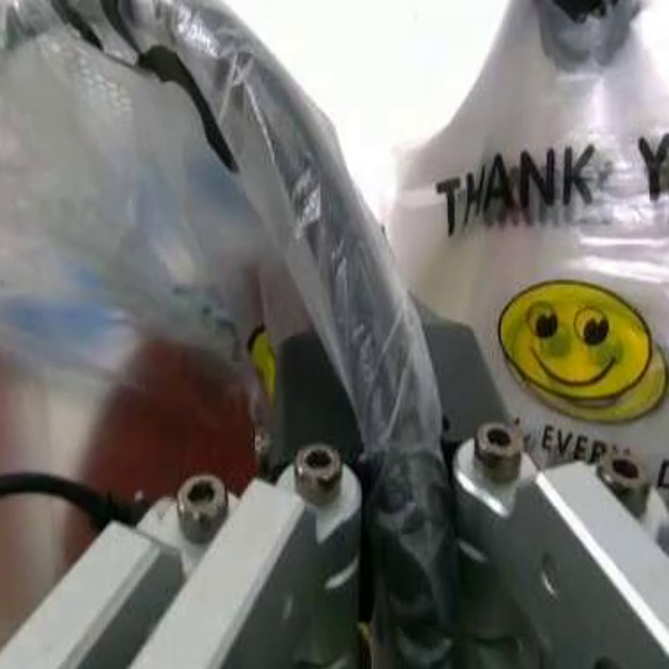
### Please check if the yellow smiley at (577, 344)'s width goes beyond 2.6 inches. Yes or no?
yes

